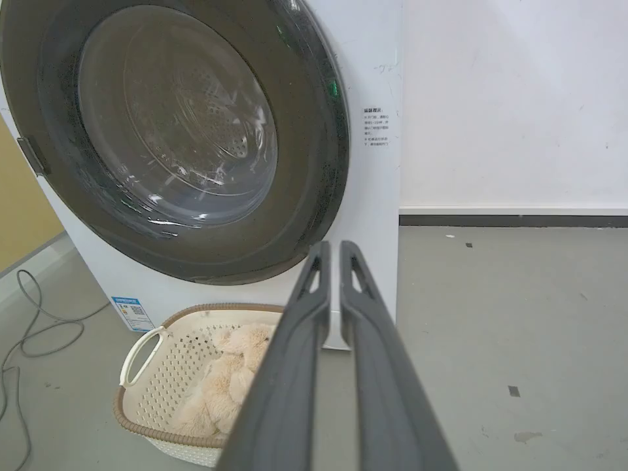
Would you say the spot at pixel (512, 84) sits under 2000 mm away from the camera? yes
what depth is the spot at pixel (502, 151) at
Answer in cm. ~85.3 cm
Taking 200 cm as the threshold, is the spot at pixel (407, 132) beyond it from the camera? no
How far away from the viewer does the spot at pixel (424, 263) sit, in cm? ~89.2 cm
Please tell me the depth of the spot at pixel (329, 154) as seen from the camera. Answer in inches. ~15.3 in
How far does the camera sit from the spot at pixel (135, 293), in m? ~0.685 m
